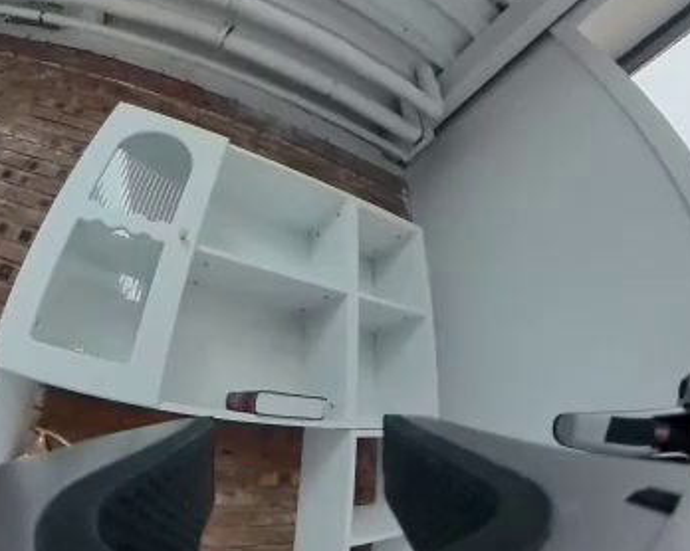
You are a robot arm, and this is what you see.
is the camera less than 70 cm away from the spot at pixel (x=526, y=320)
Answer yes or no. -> no
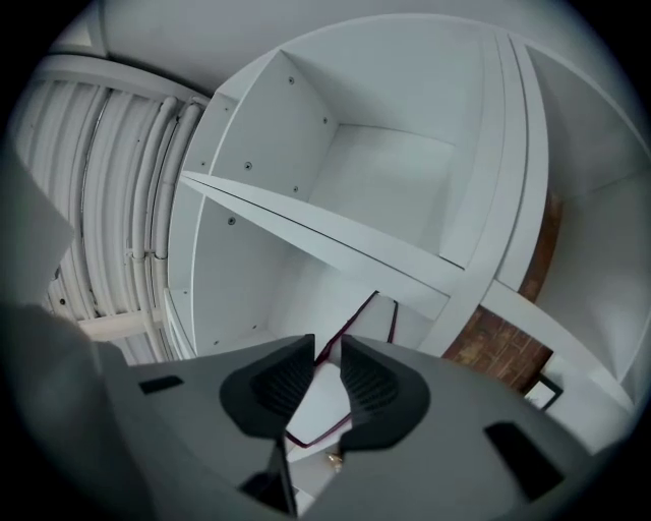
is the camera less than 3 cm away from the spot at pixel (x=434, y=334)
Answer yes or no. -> no
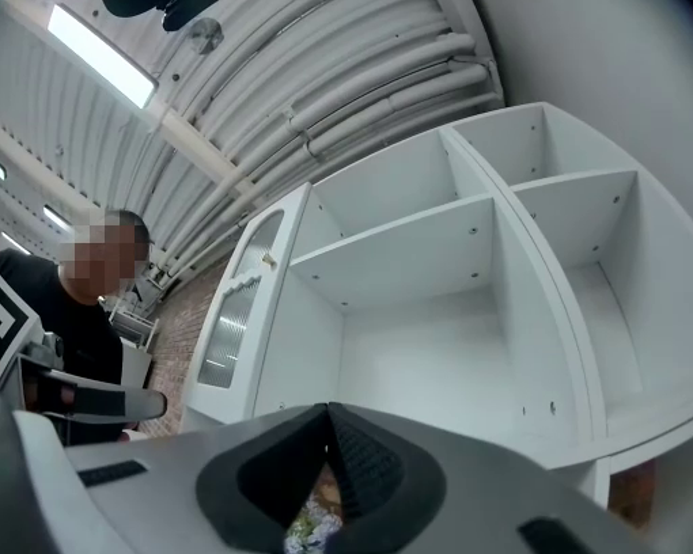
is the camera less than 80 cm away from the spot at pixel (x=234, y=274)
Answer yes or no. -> yes
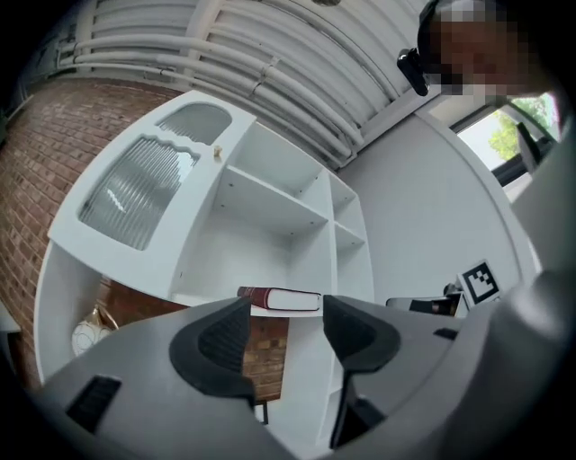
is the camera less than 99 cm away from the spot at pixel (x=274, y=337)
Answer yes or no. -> yes
